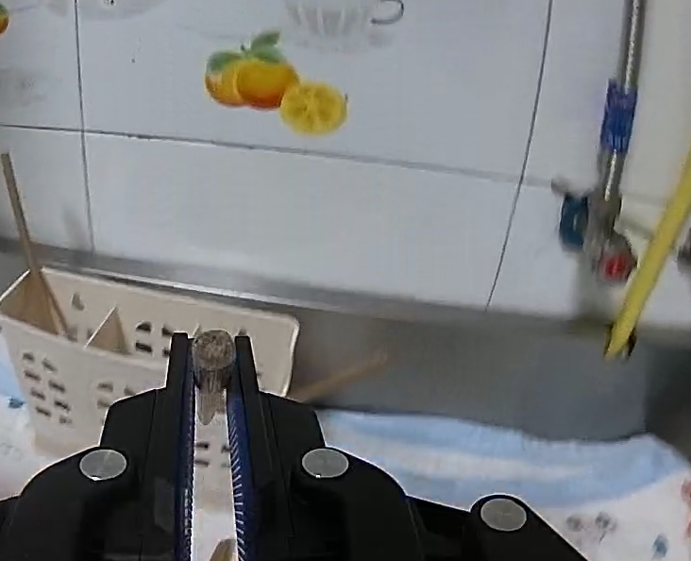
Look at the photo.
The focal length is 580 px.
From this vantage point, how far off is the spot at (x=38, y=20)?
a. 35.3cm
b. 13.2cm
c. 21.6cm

a. 35.3cm

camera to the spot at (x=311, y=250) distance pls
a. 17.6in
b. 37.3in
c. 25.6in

a. 17.6in

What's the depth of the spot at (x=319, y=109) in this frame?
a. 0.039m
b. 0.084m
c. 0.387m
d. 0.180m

c. 0.387m

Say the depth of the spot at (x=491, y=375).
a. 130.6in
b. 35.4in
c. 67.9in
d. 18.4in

d. 18.4in

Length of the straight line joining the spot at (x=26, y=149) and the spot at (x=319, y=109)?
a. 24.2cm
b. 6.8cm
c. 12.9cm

a. 24.2cm

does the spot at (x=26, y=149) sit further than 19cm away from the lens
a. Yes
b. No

a. Yes

